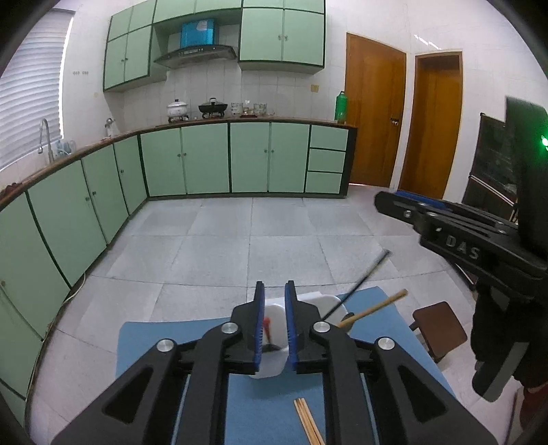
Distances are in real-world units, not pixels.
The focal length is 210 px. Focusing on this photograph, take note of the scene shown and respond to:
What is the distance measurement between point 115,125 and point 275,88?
6.182 ft

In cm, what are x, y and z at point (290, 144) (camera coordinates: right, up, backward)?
(15.1, 81.5, -181.1)

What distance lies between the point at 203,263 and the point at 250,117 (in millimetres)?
1378

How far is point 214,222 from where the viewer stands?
166.4 cm

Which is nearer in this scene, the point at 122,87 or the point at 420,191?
the point at 122,87

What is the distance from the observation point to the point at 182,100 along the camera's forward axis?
6.246ft

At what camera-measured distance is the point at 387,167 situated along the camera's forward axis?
2.509m

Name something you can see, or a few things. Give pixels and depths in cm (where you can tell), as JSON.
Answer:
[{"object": "black chopstick", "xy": [363, 280]}, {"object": "tiled floor", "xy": [274, 246], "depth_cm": 143.3}, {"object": "red-tipped utensil", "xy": [267, 330]}, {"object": "white two-compartment holder", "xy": [310, 301]}, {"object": "blue mat", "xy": [246, 410], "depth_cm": 23.2}, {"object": "small brown stool", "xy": [440, 328], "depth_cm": 58.9}]

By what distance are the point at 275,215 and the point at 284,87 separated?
147.2 cm

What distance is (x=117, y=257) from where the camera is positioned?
1.223 m

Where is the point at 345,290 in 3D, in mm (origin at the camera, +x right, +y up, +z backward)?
(407, -327, -1112)

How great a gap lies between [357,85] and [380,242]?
1.865m

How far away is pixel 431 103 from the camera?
166.4cm

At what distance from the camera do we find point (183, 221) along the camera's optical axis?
1.666 m

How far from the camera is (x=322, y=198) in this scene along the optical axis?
2.148 m

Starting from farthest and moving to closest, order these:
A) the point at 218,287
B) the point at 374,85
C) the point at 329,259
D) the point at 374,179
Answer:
the point at 374,179 → the point at 374,85 → the point at 329,259 → the point at 218,287

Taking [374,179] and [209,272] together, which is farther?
[374,179]

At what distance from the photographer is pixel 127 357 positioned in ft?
0.886
